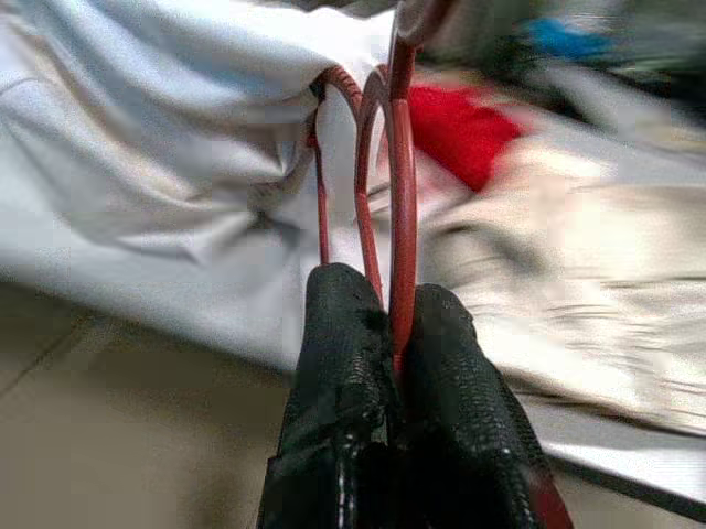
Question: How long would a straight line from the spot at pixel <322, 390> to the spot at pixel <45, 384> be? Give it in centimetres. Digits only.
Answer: 100.1

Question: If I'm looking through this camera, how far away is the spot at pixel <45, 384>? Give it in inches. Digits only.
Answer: 33.7

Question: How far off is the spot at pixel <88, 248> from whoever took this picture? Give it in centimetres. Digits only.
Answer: 24.8

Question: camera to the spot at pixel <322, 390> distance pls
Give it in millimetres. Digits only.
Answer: 61

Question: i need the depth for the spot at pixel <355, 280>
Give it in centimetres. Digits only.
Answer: 8.3

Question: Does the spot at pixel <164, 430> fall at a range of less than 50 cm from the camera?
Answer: no

